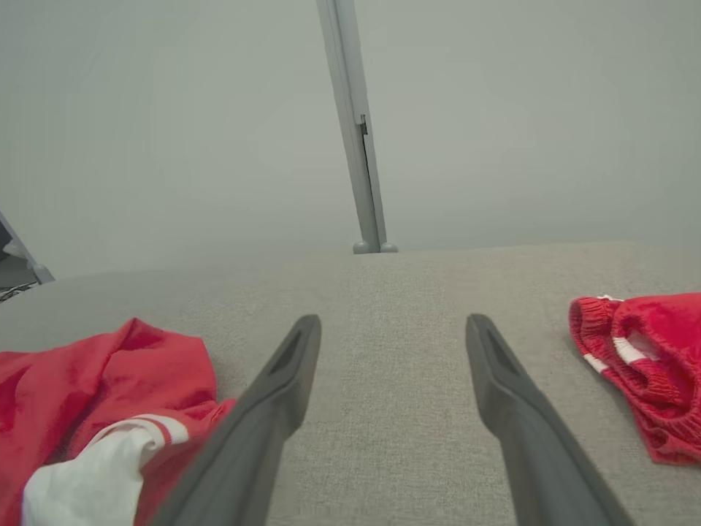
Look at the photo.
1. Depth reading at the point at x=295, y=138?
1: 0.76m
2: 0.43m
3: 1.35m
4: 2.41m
1
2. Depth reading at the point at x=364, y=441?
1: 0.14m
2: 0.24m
2
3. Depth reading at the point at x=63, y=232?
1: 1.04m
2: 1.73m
1
